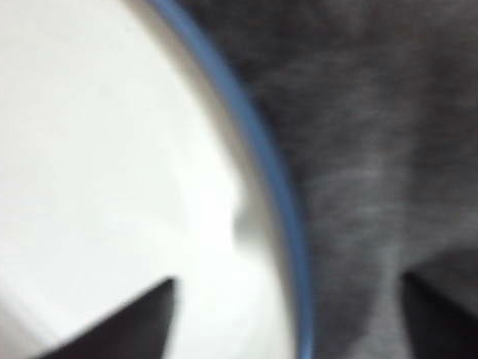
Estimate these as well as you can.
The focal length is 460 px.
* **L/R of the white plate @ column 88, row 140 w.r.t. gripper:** Left
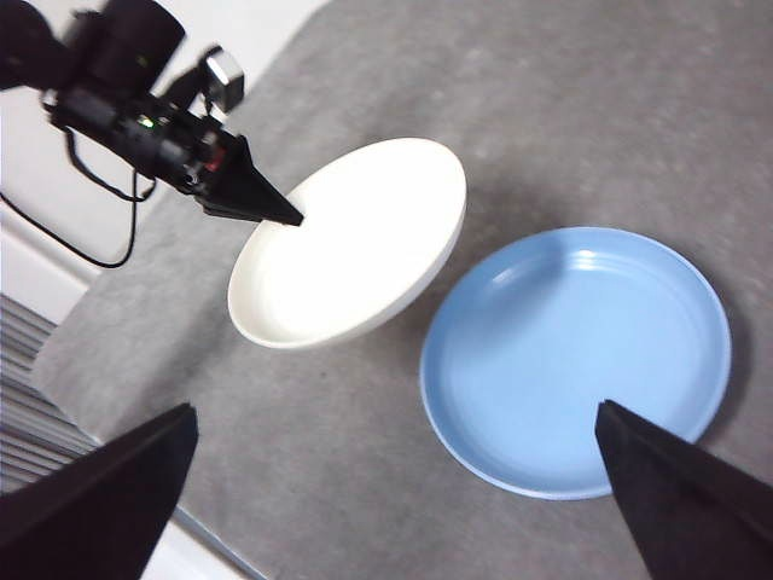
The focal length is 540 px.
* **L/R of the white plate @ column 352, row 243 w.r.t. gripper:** Left
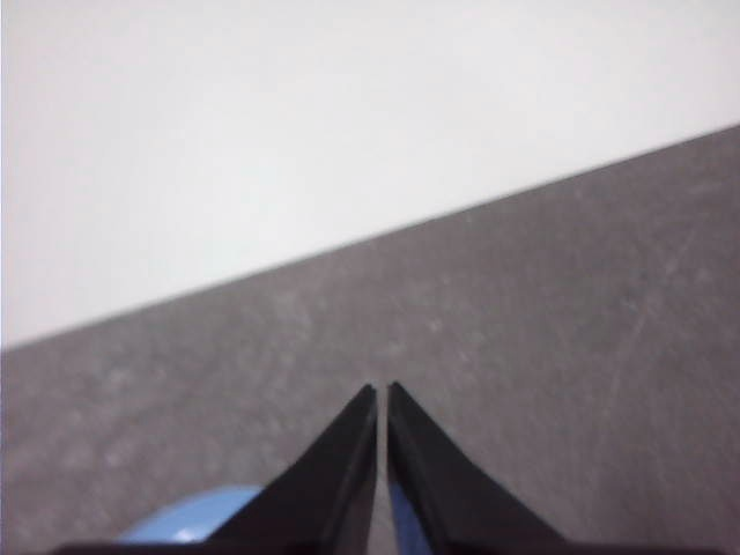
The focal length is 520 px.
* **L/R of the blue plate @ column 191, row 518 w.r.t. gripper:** Left
